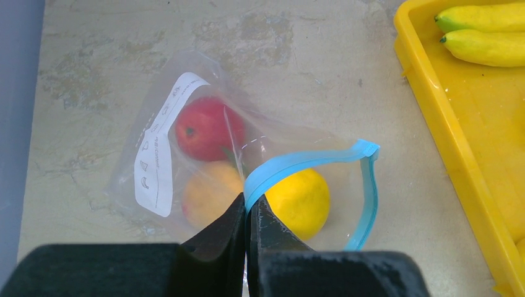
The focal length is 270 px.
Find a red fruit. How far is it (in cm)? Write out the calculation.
Pixel: (208, 124)
Edges: (185, 153), (230, 108)
Apparent size = sqrt((230 - 185)^2 + (153 - 108)^2) = 64 px
Actual size: about 7.0 cm
Depth = focal length * actual size / apparent size = 270 * 7.0 / 64 = 29.5 cm
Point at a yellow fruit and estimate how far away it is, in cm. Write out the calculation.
Pixel: (485, 49)
Edges: (481, 63), (483, 32)
Apparent size = sqrt((483 - 481)^2 + (63 - 32)^2) = 31 px
Actual size: about 3.2 cm
Depth = focal length * actual size / apparent size = 270 * 3.2 / 31 = 27.9 cm
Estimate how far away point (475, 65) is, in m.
0.316
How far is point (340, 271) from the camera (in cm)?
3.1
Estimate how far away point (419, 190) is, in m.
0.305
